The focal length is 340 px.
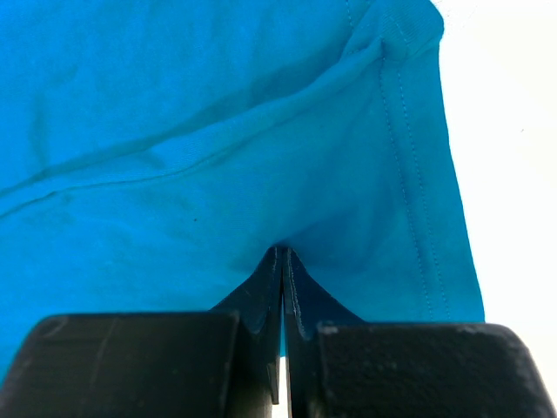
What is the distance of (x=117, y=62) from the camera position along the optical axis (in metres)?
0.13

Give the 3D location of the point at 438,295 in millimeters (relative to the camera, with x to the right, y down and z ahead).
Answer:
(66, 35, 147)

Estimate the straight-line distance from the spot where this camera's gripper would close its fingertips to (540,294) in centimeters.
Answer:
11.7

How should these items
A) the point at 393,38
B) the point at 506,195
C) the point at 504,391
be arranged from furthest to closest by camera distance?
the point at 506,195
the point at 393,38
the point at 504,391

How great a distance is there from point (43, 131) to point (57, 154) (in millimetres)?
11

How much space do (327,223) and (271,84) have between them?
0.06 meters

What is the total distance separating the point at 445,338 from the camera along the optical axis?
1.27 inches

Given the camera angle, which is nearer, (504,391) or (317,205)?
(504,391)

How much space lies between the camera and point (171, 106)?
0.14 meters

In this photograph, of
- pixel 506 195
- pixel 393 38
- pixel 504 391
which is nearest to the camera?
pixel 504 391

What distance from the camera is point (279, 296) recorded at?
0.323 feet

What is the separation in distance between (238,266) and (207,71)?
3.21 inches

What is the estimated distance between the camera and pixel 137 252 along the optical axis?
0.16 metres

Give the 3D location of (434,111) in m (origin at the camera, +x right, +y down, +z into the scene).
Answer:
(0.054, -0.038, 0.123)

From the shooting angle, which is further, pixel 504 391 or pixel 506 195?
pixel 506 195

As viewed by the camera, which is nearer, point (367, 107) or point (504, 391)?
point (504, 391)

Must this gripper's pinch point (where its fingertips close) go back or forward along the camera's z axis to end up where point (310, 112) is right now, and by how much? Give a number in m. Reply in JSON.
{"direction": "back", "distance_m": 0.022}

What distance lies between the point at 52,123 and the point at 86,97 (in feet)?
0.07

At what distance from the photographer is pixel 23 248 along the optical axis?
0.554 ft

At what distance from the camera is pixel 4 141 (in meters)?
0.15

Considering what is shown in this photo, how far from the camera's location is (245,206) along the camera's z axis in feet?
0.47

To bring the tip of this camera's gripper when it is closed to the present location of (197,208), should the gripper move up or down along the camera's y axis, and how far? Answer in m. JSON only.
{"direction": "up", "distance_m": 0.020}

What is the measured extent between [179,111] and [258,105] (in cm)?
3.2

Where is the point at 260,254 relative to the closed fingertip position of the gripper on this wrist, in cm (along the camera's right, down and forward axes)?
(-1.0, 0.0, 0.1)

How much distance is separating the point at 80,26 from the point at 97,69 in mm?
16

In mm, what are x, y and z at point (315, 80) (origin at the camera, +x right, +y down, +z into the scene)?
(11, -48, 123)

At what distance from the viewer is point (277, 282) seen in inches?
4.08
